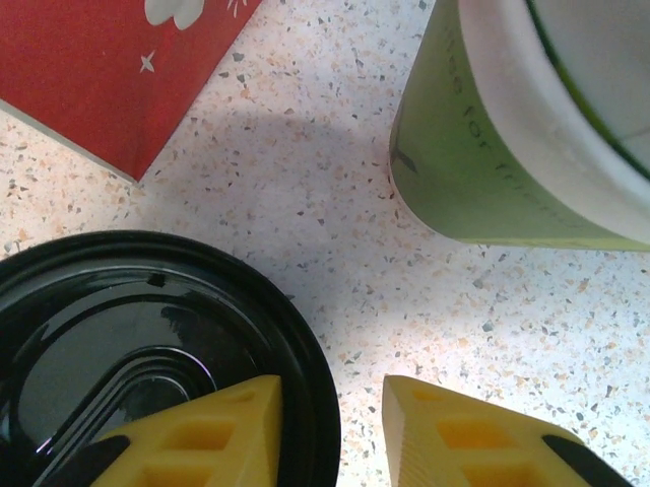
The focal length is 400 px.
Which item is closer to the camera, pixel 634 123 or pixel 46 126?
pixel 634 123

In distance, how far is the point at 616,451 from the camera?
0.154 m

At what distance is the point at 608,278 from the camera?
6.25 inches

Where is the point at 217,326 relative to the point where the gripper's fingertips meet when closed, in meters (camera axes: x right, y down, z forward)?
(-0.030, -0.014, 0.011)

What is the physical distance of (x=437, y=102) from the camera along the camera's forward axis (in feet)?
0.261

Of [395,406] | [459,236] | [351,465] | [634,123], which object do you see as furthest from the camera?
[351,465]

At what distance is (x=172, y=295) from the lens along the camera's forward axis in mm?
102

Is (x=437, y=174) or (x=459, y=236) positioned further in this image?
(x=459, y=236)

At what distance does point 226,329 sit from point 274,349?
0.016m

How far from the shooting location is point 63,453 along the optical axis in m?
0.099

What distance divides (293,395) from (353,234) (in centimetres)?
7.5

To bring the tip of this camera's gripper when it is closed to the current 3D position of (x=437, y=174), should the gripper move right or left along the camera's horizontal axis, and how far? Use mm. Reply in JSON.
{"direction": "right", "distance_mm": 25}

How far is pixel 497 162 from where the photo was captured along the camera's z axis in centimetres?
6.7

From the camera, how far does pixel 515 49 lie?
0.047 m

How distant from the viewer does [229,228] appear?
0.151 metres

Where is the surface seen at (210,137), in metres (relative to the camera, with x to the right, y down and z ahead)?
(-0.044, -0.042, 0.152)

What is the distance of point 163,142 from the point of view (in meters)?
0.148

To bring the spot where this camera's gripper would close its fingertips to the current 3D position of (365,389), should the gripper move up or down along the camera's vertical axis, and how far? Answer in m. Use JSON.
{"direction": "down", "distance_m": 0.019}

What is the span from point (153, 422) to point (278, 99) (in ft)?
0.409

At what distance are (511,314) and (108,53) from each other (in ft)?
0.516

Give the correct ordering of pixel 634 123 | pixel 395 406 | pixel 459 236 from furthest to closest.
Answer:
pixel 459 236
pixel 395 406
pixel 634 123

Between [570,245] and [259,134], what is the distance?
114mm

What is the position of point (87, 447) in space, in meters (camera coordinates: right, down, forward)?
(-0.037, 0.031, 0.061)

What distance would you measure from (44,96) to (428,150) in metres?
0.087

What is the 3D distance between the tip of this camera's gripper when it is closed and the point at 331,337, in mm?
57

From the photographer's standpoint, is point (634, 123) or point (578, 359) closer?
point (634, 123)

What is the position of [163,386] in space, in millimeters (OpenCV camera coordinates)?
(-43, 37, 105)
